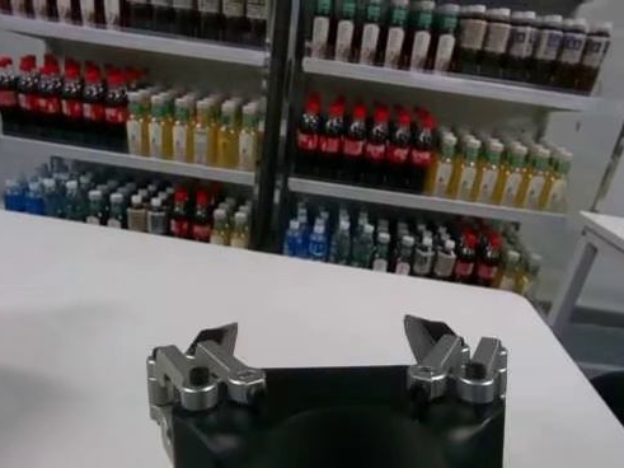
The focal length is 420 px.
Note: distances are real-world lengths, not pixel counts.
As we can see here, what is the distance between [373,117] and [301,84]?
0.273 metres

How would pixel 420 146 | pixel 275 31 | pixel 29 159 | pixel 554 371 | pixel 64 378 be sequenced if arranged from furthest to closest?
pixel 29 159 > pixel 420 146 > pixel 275 31 > pixel 554 371 > pixel 64 378

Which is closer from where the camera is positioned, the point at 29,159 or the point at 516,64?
the point at 516,64

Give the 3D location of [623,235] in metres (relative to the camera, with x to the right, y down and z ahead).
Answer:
(0.746, 0.005, 0.998)

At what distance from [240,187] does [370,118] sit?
21.04 inches

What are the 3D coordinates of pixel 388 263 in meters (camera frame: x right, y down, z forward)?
(0.259, 0.102, 1.433)

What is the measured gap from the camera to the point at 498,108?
1.549 metres

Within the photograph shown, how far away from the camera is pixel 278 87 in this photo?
46.11 inches

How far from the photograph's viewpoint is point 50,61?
1.441 metres

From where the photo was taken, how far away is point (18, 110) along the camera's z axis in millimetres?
1343

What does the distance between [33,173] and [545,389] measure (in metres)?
1.707

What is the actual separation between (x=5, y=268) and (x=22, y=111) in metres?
1.079

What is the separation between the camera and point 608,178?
117.7cm

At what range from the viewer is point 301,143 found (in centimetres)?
130.4

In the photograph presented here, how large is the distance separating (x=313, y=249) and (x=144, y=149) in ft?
2.081

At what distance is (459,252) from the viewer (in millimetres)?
1376

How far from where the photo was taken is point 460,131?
139.0cm

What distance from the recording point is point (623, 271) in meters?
2.081

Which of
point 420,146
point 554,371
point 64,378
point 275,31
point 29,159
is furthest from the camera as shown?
point 29,159

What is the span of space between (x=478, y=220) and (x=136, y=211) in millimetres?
1193

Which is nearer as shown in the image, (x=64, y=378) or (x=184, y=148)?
(x=64, y=378)

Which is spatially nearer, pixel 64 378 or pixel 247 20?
pixel 64 378

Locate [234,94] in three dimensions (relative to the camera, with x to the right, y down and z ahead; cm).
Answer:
(-28.2, -50.6, 153.9)
